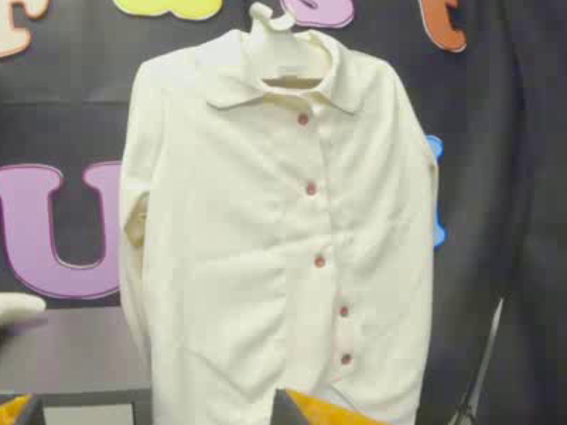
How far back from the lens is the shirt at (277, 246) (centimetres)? approximately 54.5 centimetres
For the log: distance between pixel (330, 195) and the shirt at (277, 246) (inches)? approximately 4.0 inches
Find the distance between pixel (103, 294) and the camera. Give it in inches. approximately 32.2 inches
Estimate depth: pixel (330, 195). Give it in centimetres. approximately 58.1 centimetres
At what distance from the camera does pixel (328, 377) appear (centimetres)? approximately 55.6 centimetres
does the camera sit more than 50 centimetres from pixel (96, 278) yes
